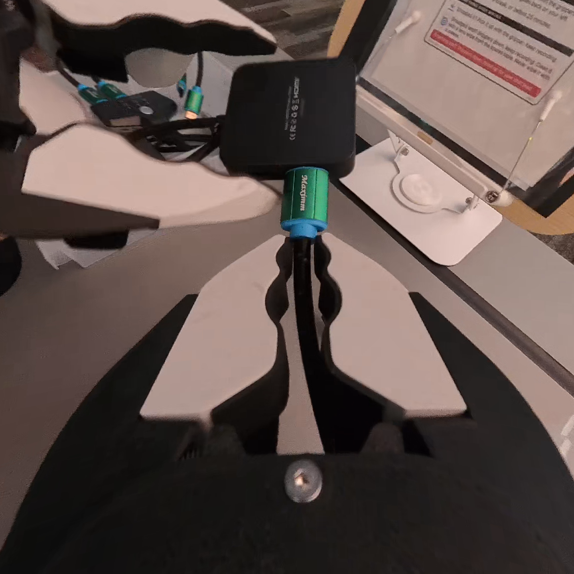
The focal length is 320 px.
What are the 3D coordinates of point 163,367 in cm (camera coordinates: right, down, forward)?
(-2.8, 1.7, 7.7)

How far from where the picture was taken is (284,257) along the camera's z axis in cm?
12.1

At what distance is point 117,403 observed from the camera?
0.07 meters

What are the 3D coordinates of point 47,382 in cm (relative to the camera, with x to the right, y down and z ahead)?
(-22.3, 8.5, 32.7)

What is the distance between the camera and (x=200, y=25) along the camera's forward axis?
0.12 m

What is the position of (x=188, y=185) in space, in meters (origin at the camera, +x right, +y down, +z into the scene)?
(-0.037, -0.040, 0.121)

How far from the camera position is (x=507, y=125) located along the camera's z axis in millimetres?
266

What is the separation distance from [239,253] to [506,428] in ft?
1.19

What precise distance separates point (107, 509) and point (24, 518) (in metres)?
0.01

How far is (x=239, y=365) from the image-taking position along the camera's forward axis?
76mm

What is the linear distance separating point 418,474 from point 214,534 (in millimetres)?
31

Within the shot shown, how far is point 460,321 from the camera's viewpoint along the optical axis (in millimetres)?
378

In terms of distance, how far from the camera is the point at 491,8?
242mm

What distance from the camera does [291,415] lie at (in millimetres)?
324

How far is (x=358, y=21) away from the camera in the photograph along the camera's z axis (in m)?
0.32
